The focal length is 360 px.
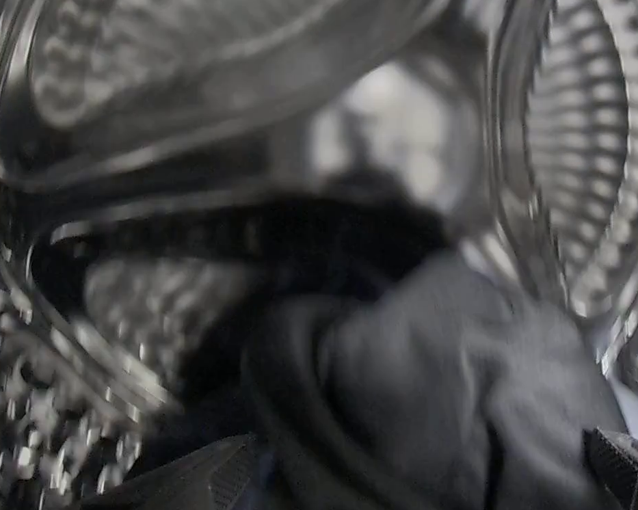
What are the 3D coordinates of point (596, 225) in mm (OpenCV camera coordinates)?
(200, -23, 206)

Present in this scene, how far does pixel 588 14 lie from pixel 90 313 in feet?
1.259

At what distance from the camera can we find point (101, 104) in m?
0.179

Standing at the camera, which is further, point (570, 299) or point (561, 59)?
point (570, 299)

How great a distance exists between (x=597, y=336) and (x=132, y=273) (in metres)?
0.335

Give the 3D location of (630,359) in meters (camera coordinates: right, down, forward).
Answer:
(0.255, 0.091, 0.215)

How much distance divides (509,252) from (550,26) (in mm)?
142

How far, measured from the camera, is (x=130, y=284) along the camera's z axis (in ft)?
0.693

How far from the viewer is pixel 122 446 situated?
0.202 metres

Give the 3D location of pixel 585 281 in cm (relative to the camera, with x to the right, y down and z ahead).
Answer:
(19.6, 2.0, 21.5)

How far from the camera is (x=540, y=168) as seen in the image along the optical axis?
0.593 feet

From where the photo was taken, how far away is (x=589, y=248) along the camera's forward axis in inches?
8.23

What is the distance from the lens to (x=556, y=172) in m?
0.188

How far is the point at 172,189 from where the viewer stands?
187 mm

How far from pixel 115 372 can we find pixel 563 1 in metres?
0.375

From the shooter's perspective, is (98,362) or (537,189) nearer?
(537,189)

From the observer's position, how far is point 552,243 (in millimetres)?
195

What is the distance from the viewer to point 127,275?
0.210m

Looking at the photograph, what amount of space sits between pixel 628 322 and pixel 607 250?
0.070m

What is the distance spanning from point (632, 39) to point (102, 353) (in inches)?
17.39

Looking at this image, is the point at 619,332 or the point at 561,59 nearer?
the point at 561,59
